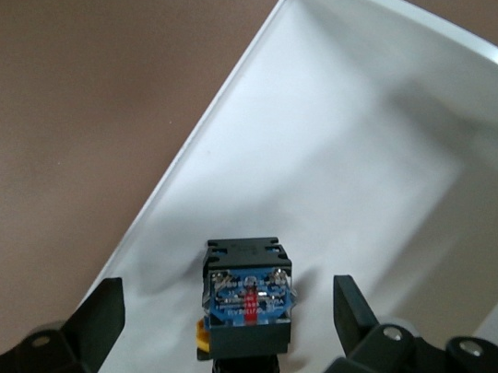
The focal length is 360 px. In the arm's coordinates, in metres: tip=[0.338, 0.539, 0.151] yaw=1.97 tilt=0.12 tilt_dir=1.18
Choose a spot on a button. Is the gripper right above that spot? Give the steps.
Button: at (248, 300)
Going straight down, the gripper lands at: (228, 283)
Gap right in the picture ≈ 0.007 m
Gap up in the picture ≈ 0.006 m, ignoring height (the point only appears below the landing spot because of the viewpoint)
Picture right, in the arm's axes = (cos(yaw), sin(yaw)) = (cos(1.97), sin(1.97)) = (-0.389, 0.921)
Picture up, in the arm's axes = (-sin(yaw), cos(yaw)) = (-0.921, -0.389)
Move = gap right * picture right + gap up * picture up = 0.007 * (-0.389, 0.921) + 0.006 * (-0.921, -0.389) = (-0.008, 0.004) m
Target = tip + move = (0.338, 0.539) + (-0.008, 0.004) = (0.330, 0.543) m
Distance to move = sqrt((-0.008)^2 + 0.004^2) = 0.009 m
Lined up (within 0.02 m)? 0.009 < 0.02, so yes
